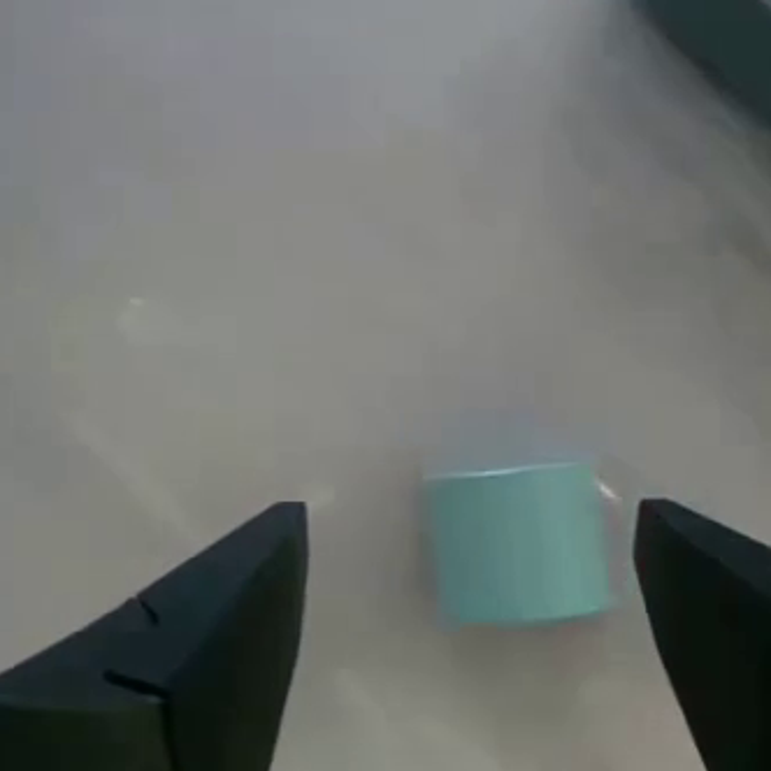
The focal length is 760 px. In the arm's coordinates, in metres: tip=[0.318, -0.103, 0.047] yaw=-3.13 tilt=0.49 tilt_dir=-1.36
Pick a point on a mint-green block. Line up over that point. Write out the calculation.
Mint-green block: pixel (519, 514)
Going straight down, the gripper lands at: (492, 528)
Gap right in the picture ≈ 0.005 m
Gap up in the picture ≈ 0.003 m
Picture right, in the arm's axes = (cos(yaw), sin(yaw)) = (cos(-3.13), sin(-3.13)) = (-1.000, -0.012)
Picture up, in the arm's axes = (-sin(yaw), cos(yaw)) = (0.012, -1.000)
Move = gap right · picture right + gap up · picture up = 0.005 · (-1.000, -0.012) + 0.003 · (0.012, -1.000) = (-0.005, -0.003) m
Goal = tip + move = (0.318, -0.103) + (-0.005, -0.003) = (0.313, -0.106) m
Distance to move = √((-0.005)² + (-0.003)²) = 0.006 m
Lined up to begin with (within 0.02 m)? 0.006 < 0.02, so yes
